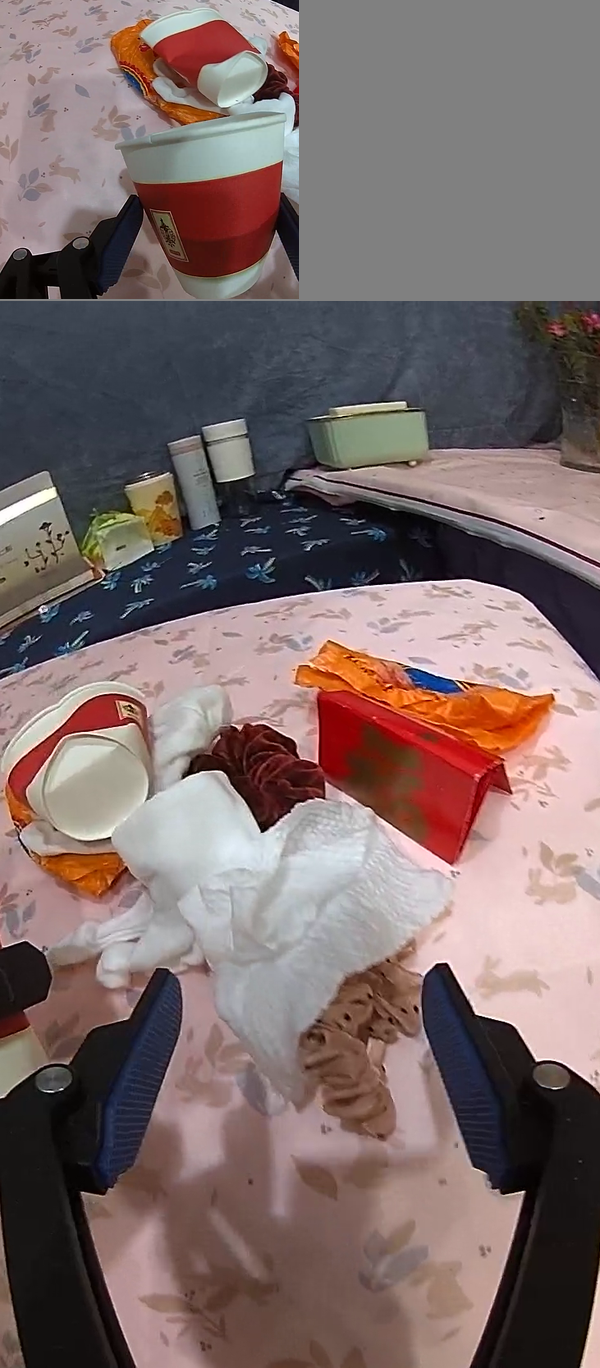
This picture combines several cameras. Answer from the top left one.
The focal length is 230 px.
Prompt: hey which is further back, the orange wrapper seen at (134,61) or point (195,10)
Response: the orange wrapper seen at (134,61)

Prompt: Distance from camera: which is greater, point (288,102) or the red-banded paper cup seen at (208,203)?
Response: point (288,102)

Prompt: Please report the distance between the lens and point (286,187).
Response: 0.152 m

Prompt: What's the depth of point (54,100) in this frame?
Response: 0.203 m

